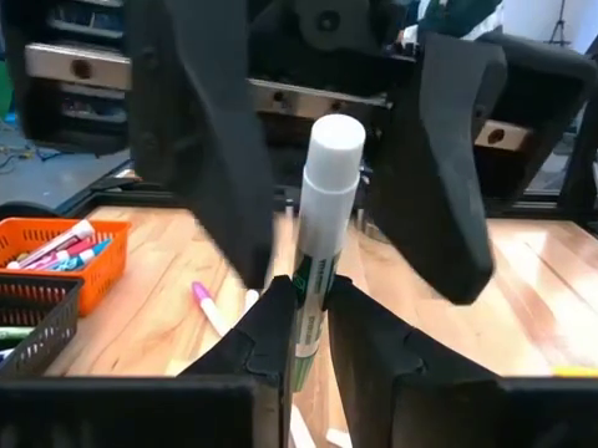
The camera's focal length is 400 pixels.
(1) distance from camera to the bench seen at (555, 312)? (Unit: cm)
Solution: 40.4 cm
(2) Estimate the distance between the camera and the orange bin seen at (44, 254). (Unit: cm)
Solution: 40.7 cm
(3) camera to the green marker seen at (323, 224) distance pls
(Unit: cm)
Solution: 8.9 cm
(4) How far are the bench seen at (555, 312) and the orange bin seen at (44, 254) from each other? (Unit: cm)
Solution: 52.0 cm
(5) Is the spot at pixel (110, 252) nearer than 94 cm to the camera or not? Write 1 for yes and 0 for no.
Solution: 1
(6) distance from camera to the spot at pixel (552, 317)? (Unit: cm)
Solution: 39.6 cm
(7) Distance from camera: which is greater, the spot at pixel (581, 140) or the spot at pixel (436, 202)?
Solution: The spot at pixel (581, 140)
